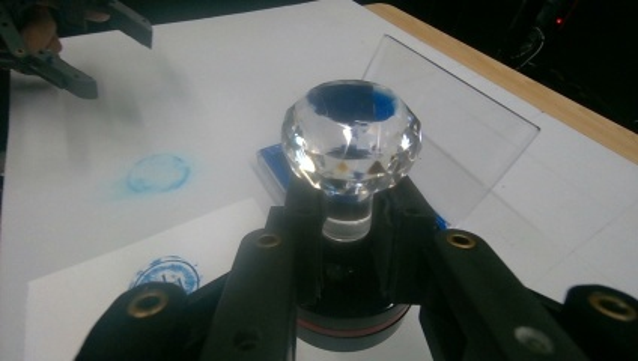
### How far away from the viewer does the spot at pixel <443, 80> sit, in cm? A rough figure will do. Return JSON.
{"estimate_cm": 22}

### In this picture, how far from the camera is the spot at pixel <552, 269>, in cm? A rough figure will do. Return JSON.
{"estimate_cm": 23}

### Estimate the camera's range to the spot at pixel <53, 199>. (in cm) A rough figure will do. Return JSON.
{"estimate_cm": 24}

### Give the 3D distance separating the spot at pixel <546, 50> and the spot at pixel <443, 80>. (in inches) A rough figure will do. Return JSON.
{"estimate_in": 70}

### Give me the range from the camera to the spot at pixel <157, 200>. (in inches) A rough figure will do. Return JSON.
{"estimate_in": 10}

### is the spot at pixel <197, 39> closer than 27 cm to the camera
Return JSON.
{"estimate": false}

